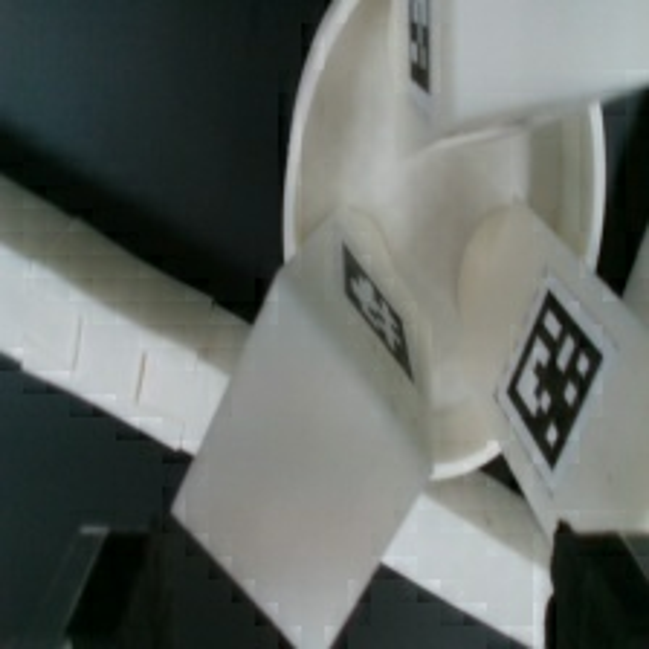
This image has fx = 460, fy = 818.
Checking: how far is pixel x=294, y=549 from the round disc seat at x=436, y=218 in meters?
0.102 m
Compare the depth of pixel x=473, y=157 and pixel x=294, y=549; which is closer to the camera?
pixel x=294, y=549
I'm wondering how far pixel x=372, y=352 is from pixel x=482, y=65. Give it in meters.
0.036 m
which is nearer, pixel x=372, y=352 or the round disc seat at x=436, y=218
pixel x=372, y=352
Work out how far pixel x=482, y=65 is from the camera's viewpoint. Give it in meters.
0.075 m
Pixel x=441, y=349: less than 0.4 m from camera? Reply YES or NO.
YES
